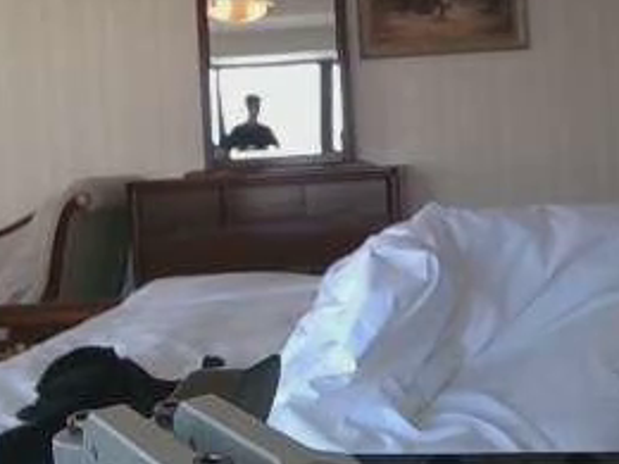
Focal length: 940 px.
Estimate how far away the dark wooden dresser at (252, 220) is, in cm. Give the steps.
Actual span ≈ 114.3 cm
Edge pixels: (131, 229), (402, 211)
Span in pixels = sqrt((402 - 131)^2 + (229 - 211)^2) = 272 px
Distance from the camera = focal length * actual span / span in pixels = 940 * 114.3 / 272 = 395.0 cm
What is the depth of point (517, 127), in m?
4.394
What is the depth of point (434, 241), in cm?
106.9
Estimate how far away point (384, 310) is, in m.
0.865
